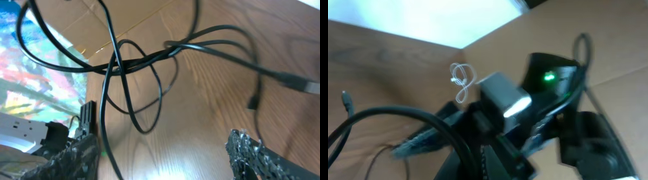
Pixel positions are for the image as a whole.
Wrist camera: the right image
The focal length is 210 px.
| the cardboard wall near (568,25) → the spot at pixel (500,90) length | 82.4 cm. |
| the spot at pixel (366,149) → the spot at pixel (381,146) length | 4.0 cm. |
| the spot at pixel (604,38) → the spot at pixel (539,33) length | 24.8 cm. |
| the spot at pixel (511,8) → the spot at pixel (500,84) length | 77.6 cm. |
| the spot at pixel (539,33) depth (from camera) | 93.5 cm. |
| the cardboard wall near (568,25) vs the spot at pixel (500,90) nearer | The spot at pixel (500,90). |
